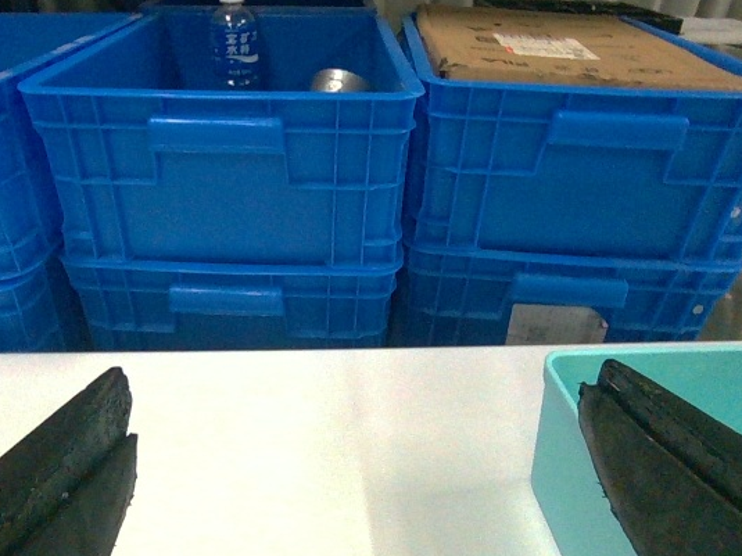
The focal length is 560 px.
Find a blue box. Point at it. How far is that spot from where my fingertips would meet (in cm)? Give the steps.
Where the fingertips would meet: pixel (363, 375), depth ~ 10.0 cm
Blue box: pixel (178, 168), depth ~ 45.6 cm
Ahead = object depth - fingertip depth = 45.6 - 10.0 = 35.6 cm
Right of the fingertips ~ -12.0 cm
Down from the fingertips ~ -8.8 cm
Distance = sqrt(ahead**2 + right**2 + down**2) = sqrt(35.6**2 + (-12.0)**2 + (-8.8)**2) = 38.6 cm
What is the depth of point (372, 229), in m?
0.487
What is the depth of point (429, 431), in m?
0.415
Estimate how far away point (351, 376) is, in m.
0.459
